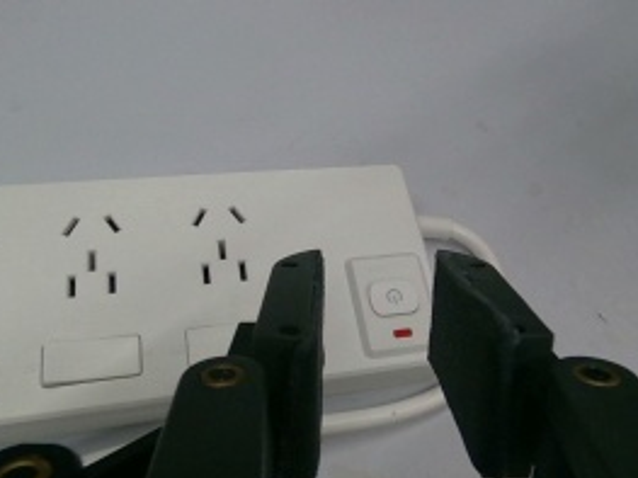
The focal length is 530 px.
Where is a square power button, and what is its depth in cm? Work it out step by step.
Location: (386, 277)
Edges: (383, 258), (402, 353)
Apparent size = √((402 − 383)² + (353 − 258)²) = 97 px
Real size ≈ 3.6 cm
Distance = focal length × real size ÷ apparent size = 530 × 3.6 ÷ 97 = 19.7 cm
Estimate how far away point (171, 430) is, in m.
0.064
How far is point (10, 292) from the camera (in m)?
0.166
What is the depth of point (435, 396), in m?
0.192
